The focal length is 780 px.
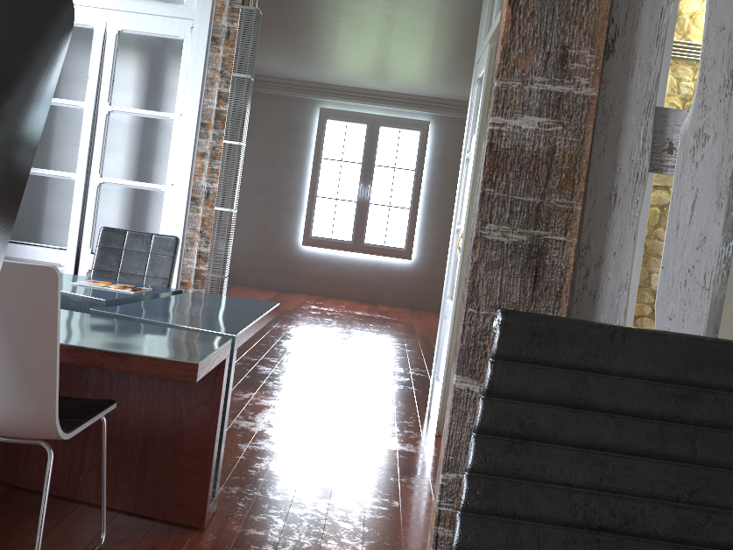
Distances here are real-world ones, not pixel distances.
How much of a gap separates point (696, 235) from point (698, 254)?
0.03m

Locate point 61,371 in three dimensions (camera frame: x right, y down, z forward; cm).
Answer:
(-109, 35, 276)

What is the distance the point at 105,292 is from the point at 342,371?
8.66ft

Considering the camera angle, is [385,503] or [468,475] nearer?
[468,475]

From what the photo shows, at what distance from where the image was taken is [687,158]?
139cm

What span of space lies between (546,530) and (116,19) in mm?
4321

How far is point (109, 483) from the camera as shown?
2744 millimetres

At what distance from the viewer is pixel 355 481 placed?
11.2ft

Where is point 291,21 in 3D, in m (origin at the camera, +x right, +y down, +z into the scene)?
(-0.75, -2.51, 7.57)

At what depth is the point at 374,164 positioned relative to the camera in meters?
11.0

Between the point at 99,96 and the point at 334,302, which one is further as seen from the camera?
the point at 334,302

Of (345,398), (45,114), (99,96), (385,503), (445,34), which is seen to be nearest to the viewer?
(45,114)

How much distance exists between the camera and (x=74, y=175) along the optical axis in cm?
460

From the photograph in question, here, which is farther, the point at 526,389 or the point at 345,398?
the point at 345,398

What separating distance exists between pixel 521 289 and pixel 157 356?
4.07ft

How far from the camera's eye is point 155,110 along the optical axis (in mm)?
4920

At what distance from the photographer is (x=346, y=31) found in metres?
7.71

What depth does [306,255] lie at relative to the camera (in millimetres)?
11173

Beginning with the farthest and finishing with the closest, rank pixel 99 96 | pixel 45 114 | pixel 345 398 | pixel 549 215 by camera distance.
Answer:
1. pixel 345 398
2. pixel 99 96
3. pixel 549 215
4. pixel 45 114

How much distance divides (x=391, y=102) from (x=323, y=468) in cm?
814

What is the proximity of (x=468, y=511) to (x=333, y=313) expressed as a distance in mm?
8214

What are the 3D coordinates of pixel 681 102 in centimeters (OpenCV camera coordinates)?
(196, -107, 482)

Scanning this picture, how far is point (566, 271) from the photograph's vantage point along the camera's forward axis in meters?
1.36
